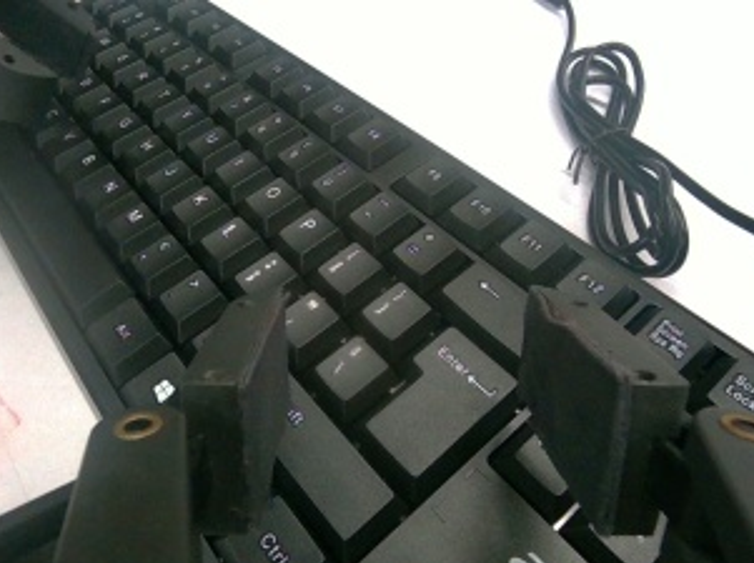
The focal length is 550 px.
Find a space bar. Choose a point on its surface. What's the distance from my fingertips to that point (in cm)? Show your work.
Where the fingertips would meet: at (400, 341), depth: about 11.2 cm
Space bar: at (78, 268), depth: about 16.1 cm
Ahead = object depth - fingertip depth = 16.1 - 11.2 = 4.9 cm
Right of the fingertips: about -9.1 cm
Down from the fingertips: about -1.8 cm
Straight-line distance = sqrt(ahead^2 + right^2 + down^2) = sqrt(4.9^2 + (-9.1)^2 + (-1.8)^2) = 10.5 cm
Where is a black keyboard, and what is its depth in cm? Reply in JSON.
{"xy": [211, 181], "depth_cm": 17.9}
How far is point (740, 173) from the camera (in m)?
0.19
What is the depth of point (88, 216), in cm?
17.7
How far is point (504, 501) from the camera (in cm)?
11.3
